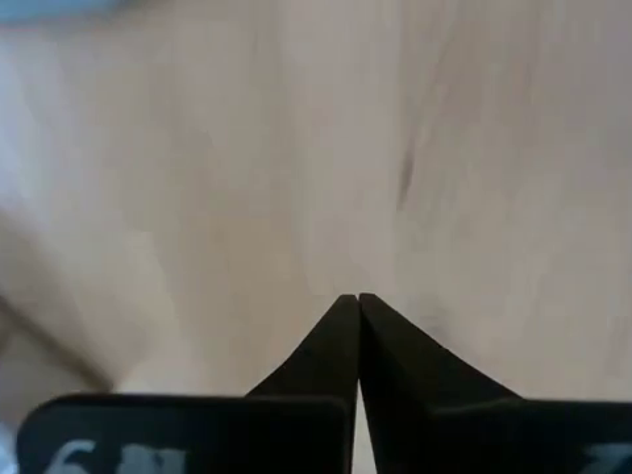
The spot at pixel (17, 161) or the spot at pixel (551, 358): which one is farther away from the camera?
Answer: the spot at pixel (17, 161)
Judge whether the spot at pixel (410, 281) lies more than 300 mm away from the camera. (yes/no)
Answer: no
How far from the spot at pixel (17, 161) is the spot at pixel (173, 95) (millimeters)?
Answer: ~122 mm
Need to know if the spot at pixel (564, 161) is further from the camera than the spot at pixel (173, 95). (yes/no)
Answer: no
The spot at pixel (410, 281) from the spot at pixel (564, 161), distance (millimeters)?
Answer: ~86 mm
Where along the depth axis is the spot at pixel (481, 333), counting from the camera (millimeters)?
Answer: ~218 mm
